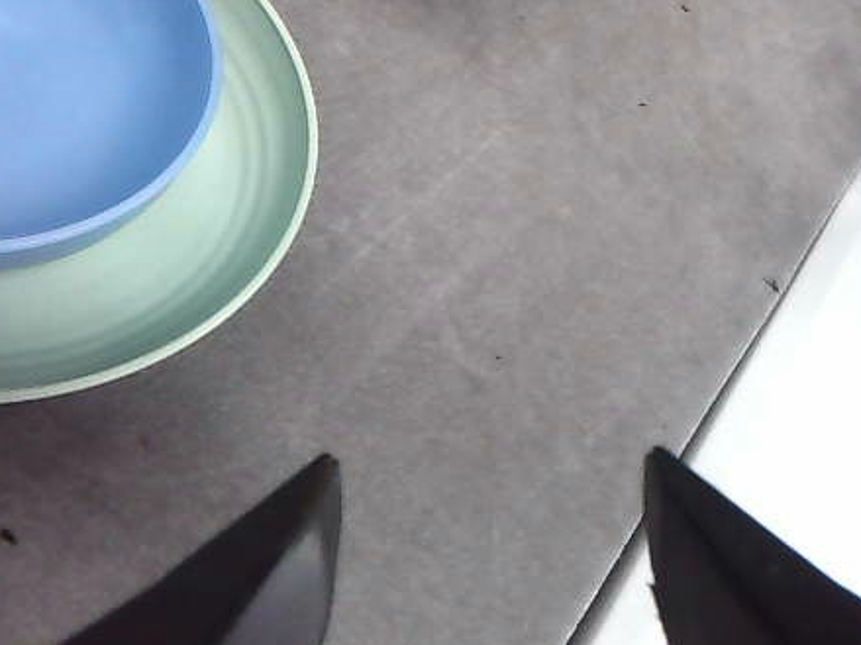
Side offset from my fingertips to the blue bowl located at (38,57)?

0.146 m to the left

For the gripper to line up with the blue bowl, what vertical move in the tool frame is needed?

0.033 m up

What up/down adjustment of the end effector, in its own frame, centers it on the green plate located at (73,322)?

0.035 m down

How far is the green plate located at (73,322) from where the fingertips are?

~0.181 m

